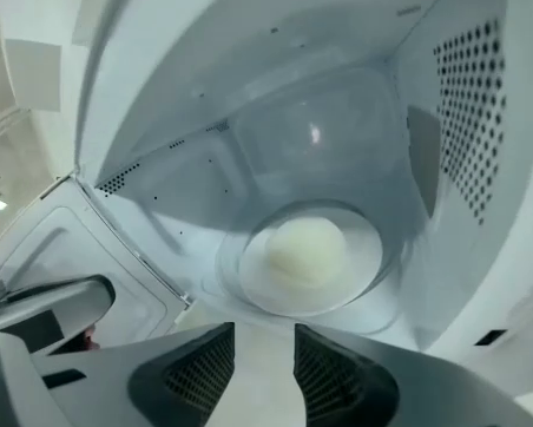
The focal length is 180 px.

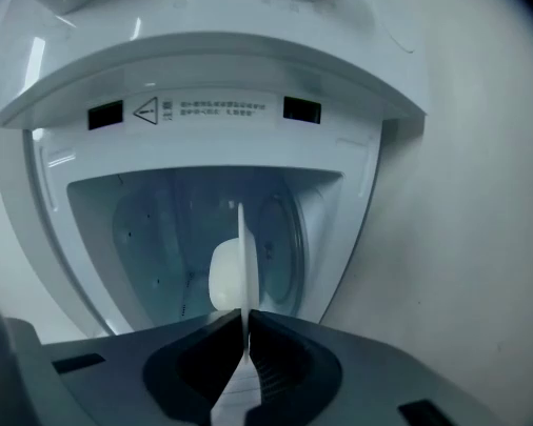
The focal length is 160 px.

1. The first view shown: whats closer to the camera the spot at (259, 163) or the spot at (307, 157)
The spot at (307, 157).
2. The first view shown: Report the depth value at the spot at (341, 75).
19.8 cm.
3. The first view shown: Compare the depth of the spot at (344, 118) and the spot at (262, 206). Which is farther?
The spot at (262, 206).
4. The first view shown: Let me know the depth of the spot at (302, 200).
32.5 cm.
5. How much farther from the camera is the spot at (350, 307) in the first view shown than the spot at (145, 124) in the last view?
7.2 cm.
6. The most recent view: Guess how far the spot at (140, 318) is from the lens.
11.2 cm.
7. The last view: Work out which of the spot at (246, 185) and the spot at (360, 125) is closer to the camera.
The spot at (360, 125).
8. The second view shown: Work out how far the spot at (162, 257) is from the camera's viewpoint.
26.1 cm.
